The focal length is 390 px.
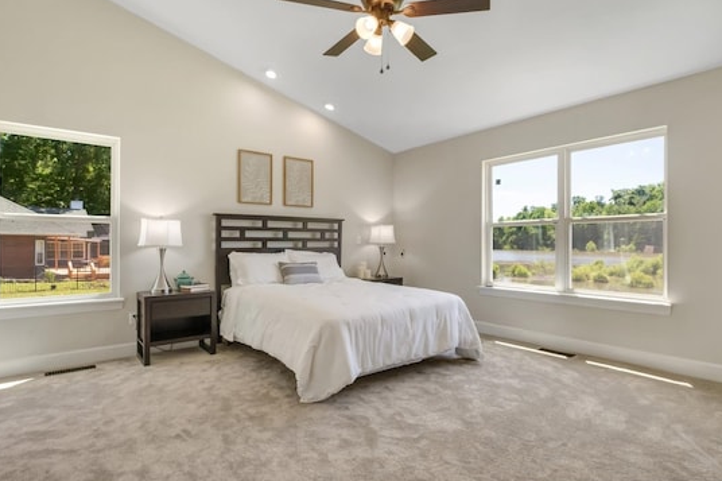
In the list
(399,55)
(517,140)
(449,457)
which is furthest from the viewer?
(517,140)

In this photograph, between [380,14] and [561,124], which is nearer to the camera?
[380,14]

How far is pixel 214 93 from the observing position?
4428 mm

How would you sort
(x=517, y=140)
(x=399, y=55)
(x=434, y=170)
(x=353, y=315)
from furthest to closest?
1. (x=434, y=170)
2. (x=517, y=140)
3. (x=399, y=55)
4. (x=353, y=315)

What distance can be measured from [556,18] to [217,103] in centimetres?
346

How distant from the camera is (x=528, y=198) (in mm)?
4469

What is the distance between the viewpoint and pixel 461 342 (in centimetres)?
361

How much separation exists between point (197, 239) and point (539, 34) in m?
3.83

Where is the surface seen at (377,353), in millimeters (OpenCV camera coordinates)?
(134, 873, 2998)

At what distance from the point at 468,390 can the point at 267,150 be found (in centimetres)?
352

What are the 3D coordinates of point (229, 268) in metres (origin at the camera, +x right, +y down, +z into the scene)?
(-1.48, 0.32, 4.46)

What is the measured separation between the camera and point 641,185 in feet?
11.7

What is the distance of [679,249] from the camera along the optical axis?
10.8 ft

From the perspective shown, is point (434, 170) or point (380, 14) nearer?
point (380, 14)

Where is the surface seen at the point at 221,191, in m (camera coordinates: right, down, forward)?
(-1.59, -0.56, 4.50)

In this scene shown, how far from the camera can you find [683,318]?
10.7 feet

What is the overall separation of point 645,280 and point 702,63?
6.10ft

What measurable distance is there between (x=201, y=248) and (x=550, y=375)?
3711 mm

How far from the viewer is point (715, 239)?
3.09m

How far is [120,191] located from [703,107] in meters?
5.28

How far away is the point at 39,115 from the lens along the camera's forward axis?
11.5ft

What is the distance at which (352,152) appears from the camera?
555 cm

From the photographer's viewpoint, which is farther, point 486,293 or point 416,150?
point 416,150
